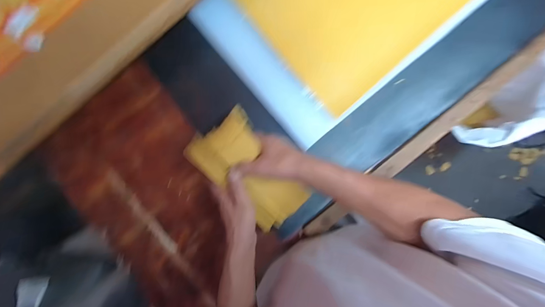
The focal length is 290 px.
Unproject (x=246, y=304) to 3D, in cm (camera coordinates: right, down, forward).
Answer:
(-4.3, 24.6, 46.2)

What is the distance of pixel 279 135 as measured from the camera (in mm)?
610

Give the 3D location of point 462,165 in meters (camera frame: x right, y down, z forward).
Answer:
(0.941, 0.061, 1.420)

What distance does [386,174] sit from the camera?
574 millimetres

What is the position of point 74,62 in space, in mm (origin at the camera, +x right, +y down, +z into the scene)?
(-356, -162, 511)

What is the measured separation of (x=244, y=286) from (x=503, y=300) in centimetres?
34.7

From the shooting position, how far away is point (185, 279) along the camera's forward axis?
0.626 m

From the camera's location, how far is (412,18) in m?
0.640

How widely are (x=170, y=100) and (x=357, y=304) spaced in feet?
1.777

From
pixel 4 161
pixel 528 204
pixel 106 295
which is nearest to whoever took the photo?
pixel 4 161

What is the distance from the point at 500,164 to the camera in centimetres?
140.0

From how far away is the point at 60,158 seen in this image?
0.713 m

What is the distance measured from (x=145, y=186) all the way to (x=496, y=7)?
811 mm

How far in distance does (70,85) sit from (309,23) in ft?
1.653

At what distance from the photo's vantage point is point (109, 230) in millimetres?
641

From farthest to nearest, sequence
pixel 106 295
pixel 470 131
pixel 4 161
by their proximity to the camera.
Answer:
pixel 470 131, pixel 106 295, pixel 4 161

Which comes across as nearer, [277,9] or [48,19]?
[48,19]

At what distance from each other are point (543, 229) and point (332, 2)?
1404 millimetres

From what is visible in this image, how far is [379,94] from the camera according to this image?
1.962 ft

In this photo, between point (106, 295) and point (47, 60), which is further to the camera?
point (106, 295)

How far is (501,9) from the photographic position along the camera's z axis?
0.568 m

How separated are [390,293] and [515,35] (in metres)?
0.604

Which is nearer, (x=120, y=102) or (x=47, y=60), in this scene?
(x=47, y=60)
